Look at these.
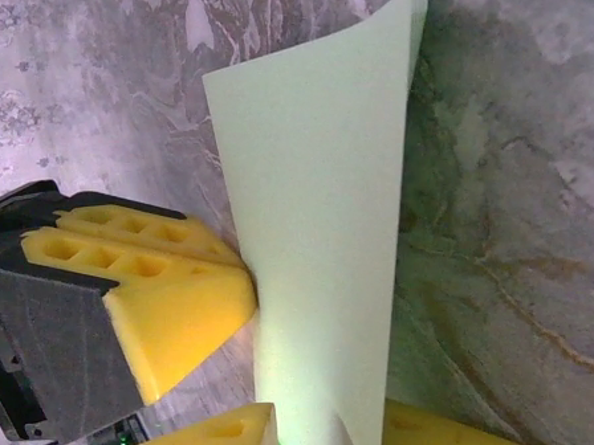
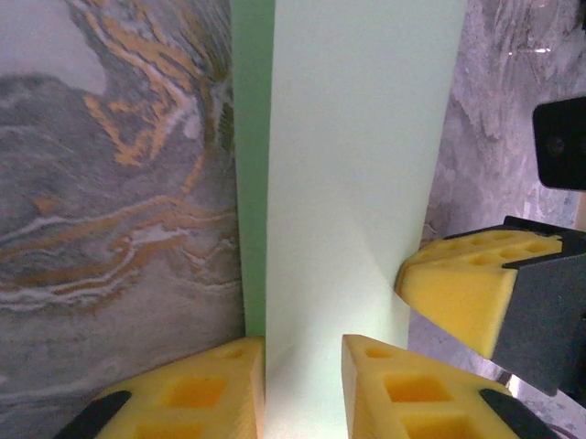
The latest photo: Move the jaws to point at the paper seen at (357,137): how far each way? 0.6 inches to the right; 1.9 inches up
